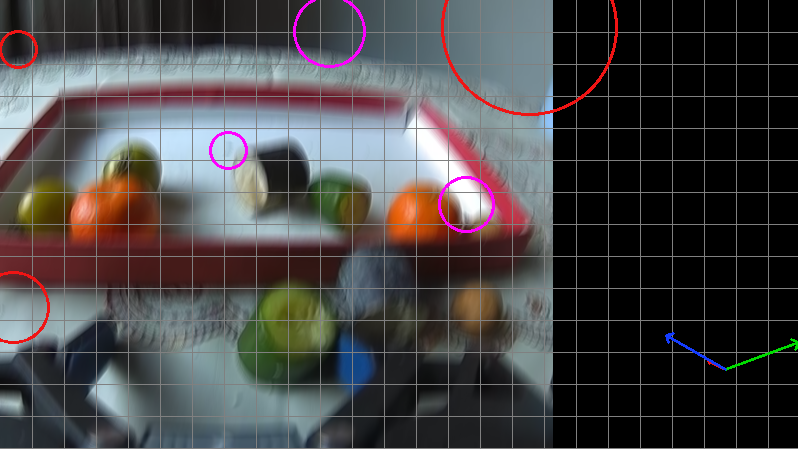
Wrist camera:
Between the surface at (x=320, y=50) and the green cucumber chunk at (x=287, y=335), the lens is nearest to the green cucumber chunk at (x=287, y=335).
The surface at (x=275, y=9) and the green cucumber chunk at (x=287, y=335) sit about 118.9 cm from each other.
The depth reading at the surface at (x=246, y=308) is 17.2 cm.
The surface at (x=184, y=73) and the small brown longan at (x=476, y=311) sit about 39.5 cm from each other.
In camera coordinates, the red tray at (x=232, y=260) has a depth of 16.2 cm.
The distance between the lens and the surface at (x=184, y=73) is 42.3 cm.
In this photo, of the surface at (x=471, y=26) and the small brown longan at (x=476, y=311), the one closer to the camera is the small brown longan at (x=476, y=311).
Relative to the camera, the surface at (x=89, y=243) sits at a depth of 14.5 cm.
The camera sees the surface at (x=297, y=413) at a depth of 13.5 cm.
